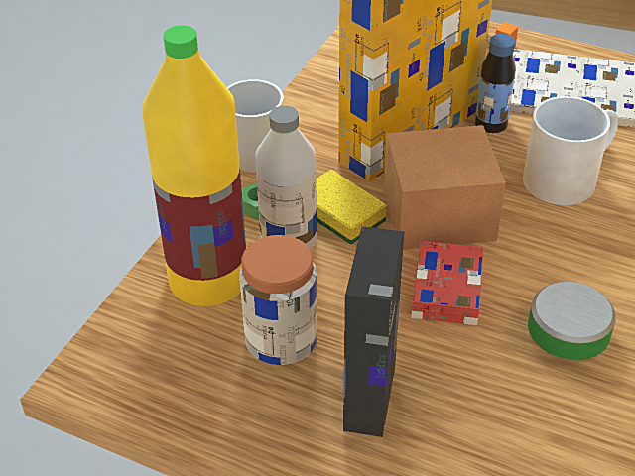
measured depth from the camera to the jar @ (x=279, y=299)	38.1 in
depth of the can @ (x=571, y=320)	40.7 in
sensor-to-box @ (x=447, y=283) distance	42.8 in
